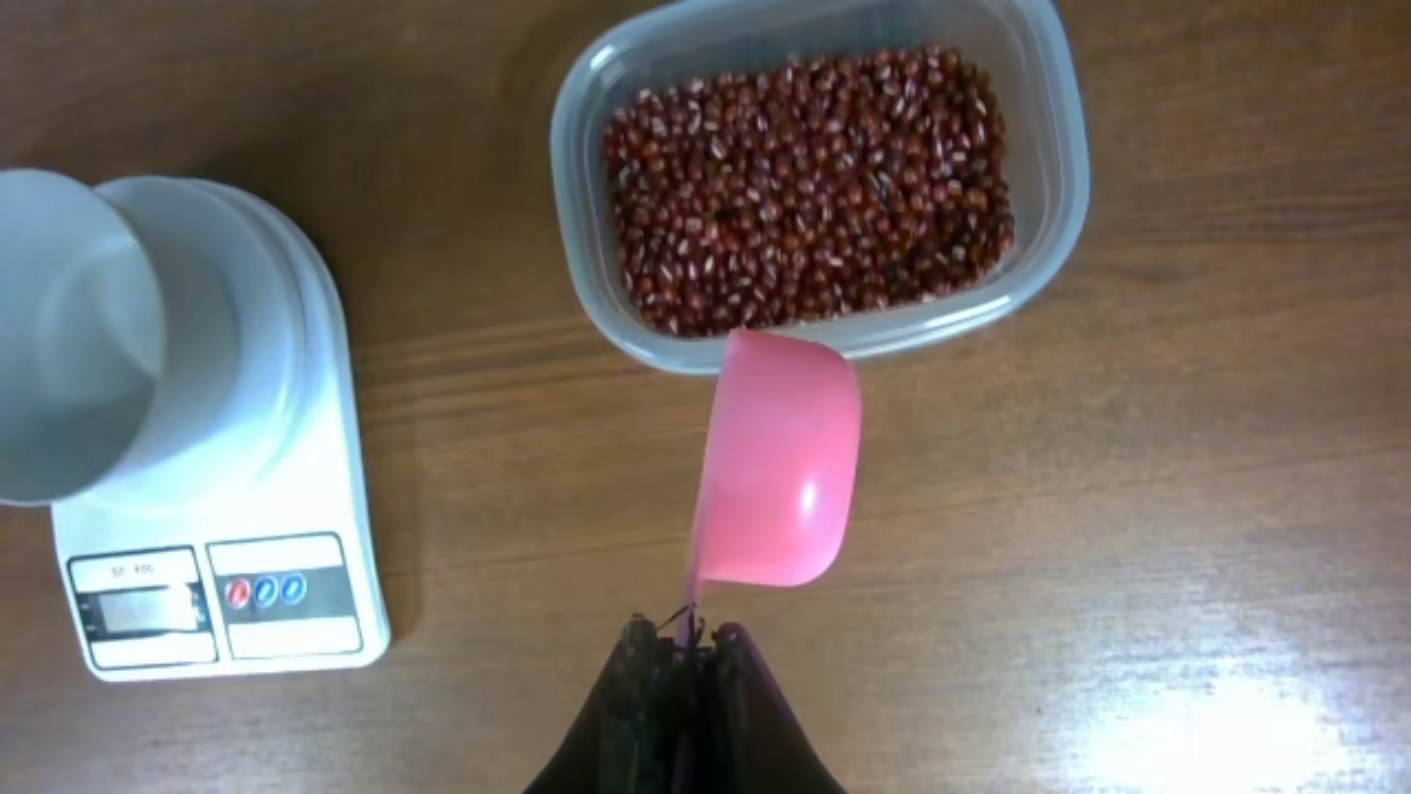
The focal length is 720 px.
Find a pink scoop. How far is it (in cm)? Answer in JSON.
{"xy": [785, 415], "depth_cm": 10.9}
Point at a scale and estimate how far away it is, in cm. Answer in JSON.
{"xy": [212, 543], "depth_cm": 31.7}
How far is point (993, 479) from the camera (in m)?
0.283
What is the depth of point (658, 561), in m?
0.306
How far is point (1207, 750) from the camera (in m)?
0.271
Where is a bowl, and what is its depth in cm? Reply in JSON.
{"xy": [702, 36], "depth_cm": 23.3}
